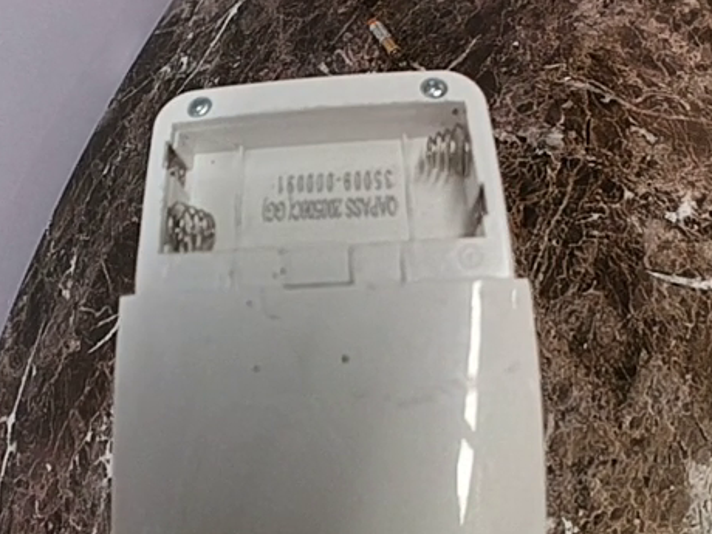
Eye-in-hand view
Query: What's the range from the camera to point 522,101?
Result: 11.3 in
Query: What's the range from the camera to point 180,118?
Result: 3.0 in
Query: What's the range from the camera to point 127,229?
Result: 16.1 in
Query: What's the range from the camera to point 6,412?
Result: 16.1 in
